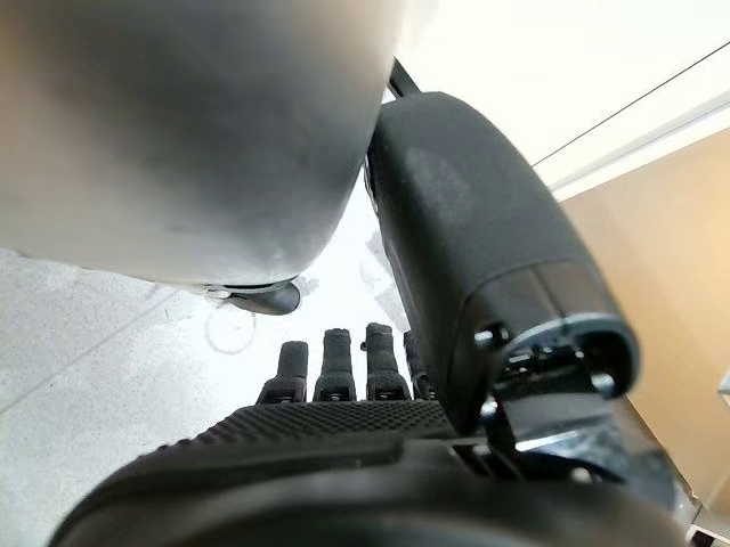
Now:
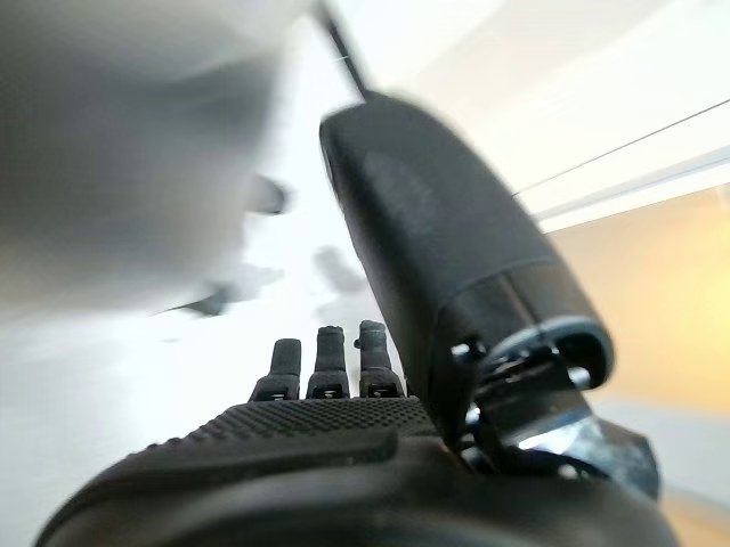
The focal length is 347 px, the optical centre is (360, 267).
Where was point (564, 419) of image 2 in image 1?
on the gripper
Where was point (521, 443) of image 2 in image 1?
on the gripper
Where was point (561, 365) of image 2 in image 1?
on the gripper
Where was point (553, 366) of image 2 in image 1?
on the gripper
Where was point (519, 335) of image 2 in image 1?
on the gripper
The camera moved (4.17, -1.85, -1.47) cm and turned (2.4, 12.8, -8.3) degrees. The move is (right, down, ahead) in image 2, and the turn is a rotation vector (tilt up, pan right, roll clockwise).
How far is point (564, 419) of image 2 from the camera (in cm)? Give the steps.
In image 1: it moves with the camera, so can't triangulate
Estimated depth ≈ 4.4 cm
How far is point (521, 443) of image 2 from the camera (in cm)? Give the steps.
In image 1: it moves with the camera, so can't triangulate
Estimated depth ≈ 4.5 cm
